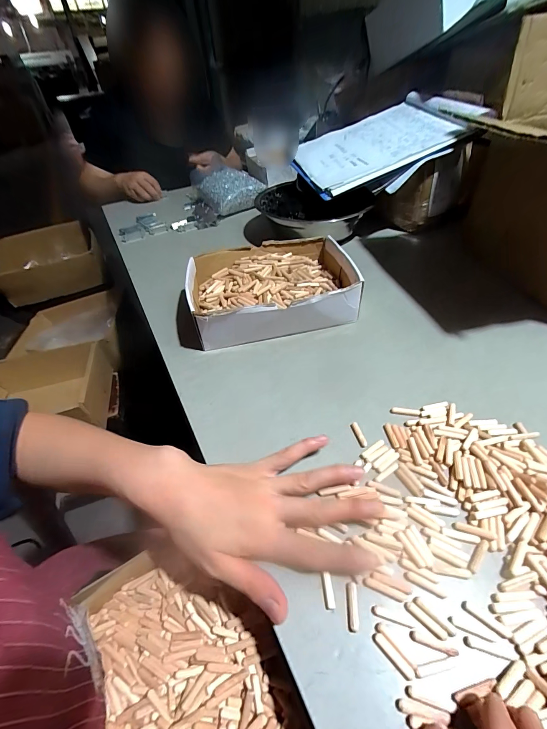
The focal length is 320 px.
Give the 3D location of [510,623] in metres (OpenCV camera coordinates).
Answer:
(0.168, 0.183, 0.224)

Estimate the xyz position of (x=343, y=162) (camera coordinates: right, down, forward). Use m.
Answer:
(0.132, -0.379, 0.593)

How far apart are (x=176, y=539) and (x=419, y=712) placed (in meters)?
0.194

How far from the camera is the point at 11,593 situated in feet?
0.653

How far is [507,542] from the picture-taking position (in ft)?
0.851

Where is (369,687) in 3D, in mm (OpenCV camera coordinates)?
(64, 215, 210)

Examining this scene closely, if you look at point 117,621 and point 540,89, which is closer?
point 117,621

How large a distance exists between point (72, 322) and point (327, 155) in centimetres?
87.3

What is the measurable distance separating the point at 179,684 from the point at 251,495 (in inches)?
6.63

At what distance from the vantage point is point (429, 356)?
426 millimetres

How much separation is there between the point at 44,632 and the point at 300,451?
225mm

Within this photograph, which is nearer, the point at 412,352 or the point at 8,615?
the point at 8,615

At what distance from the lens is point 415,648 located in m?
0.220

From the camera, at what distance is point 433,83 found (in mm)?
635

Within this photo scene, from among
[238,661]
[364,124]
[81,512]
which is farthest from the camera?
[81,512]

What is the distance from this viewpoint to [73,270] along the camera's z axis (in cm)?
103.6

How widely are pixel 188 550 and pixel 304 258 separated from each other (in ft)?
1.497

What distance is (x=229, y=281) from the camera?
0.518 meters

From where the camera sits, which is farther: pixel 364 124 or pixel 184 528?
pixel 364 124

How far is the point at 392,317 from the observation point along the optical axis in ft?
1.569

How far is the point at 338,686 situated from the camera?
212 mm

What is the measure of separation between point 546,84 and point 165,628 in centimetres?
84.3

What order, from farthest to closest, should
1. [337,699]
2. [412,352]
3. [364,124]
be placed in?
[364,124]
[412,352]
[337,699]
